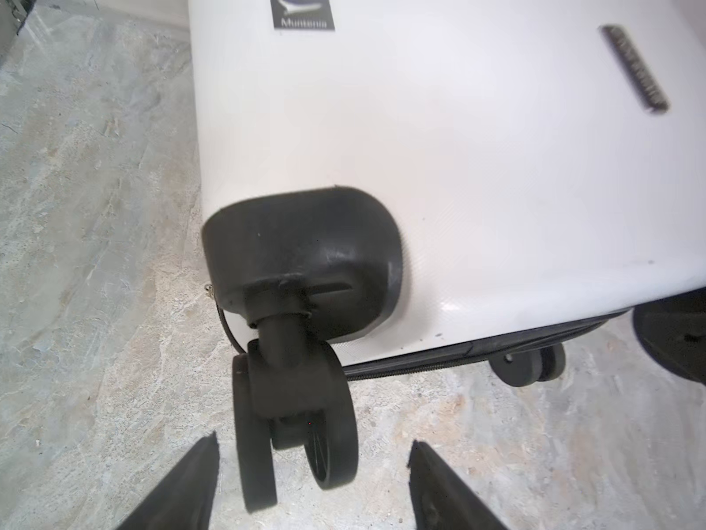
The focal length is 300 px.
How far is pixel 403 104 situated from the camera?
0.135 m

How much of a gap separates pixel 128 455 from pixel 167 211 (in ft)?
0.731

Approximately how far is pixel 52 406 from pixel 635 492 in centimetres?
59.3

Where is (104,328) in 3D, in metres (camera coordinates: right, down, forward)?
(-0.237, 0.056, 0.250)

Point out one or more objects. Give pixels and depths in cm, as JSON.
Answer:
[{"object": "black spinner wheel", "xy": [297, 413], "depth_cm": 9.8}, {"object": "white shell", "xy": [452, 160], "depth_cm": 13.2}]

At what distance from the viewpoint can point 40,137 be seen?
0.289 m

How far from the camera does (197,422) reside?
0.249 m

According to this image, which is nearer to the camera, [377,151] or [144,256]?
[377,151]

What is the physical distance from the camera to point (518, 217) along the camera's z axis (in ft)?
0.432

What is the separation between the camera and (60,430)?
0.215 metres

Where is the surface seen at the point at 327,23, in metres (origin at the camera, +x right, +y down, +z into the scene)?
(-0.013, -0.102, 0.140)

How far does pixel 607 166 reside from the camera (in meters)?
0.155

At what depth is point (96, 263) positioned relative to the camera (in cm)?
26.6

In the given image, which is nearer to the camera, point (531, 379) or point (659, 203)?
point (659, 203)

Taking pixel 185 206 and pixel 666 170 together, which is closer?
pixel 666 170

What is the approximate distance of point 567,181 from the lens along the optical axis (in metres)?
0.145

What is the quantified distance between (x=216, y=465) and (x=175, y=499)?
23 millimetres

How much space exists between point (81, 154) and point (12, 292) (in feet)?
0.498
